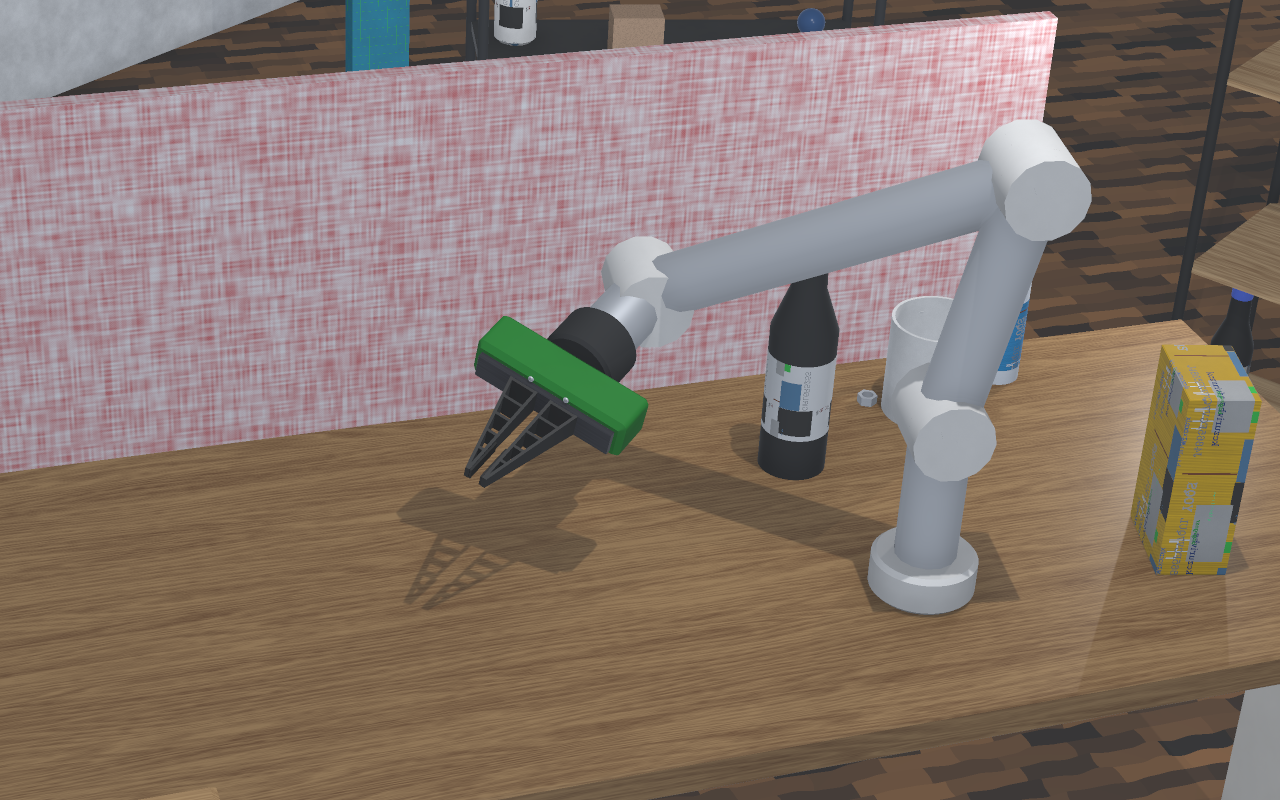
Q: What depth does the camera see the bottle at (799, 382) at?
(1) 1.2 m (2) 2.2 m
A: 2
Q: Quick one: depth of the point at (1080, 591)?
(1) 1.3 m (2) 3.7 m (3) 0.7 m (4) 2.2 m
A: 4
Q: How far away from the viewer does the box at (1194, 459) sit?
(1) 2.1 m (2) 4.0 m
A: 1
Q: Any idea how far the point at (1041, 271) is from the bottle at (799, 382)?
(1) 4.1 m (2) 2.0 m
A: 2
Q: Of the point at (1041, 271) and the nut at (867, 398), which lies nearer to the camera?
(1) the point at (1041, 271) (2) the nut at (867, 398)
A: 2
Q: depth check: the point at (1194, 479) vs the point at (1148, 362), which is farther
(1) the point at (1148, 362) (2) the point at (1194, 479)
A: 1
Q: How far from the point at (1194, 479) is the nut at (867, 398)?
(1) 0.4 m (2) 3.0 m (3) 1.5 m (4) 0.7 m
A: 1
